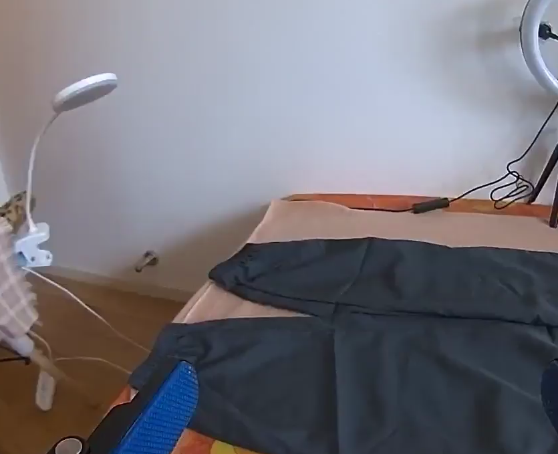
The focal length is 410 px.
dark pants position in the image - (x=444, y=370)
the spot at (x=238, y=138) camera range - 89.4 centimetres
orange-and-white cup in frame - No
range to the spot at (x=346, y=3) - 68.7 centimetres
